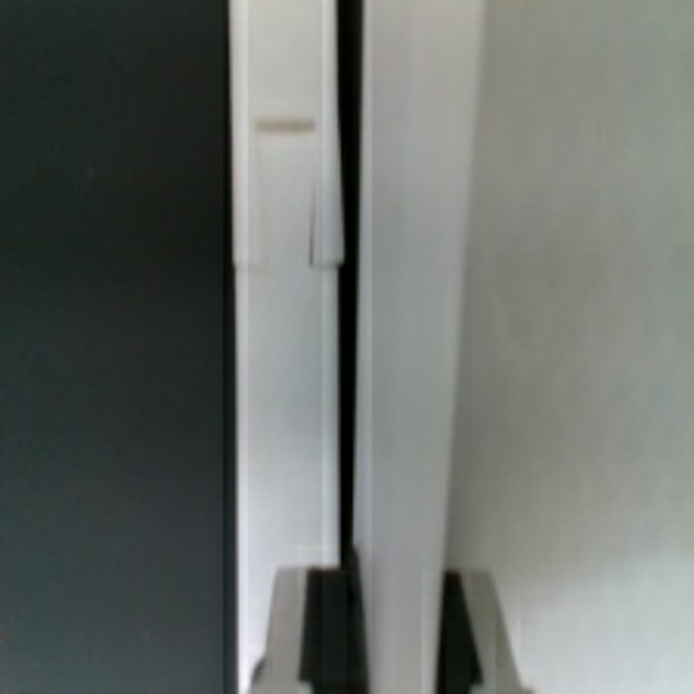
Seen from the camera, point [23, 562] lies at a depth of 126 millimeters.
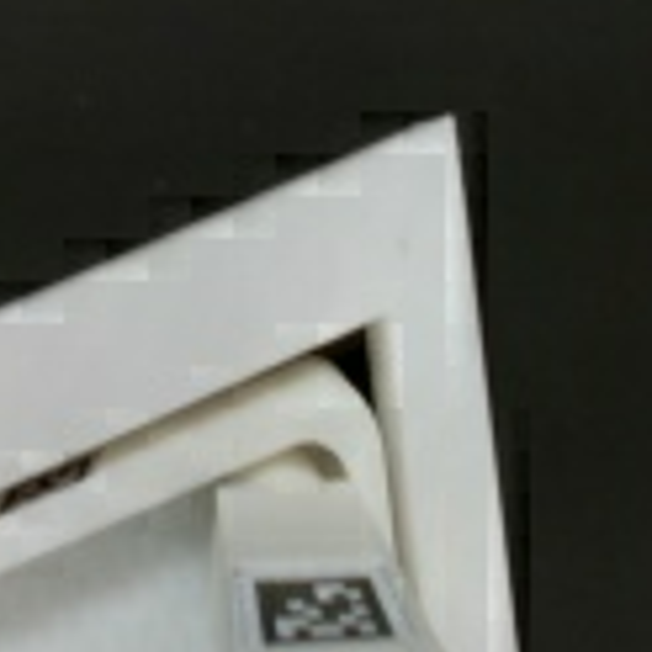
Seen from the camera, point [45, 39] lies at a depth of 196 millimeters.
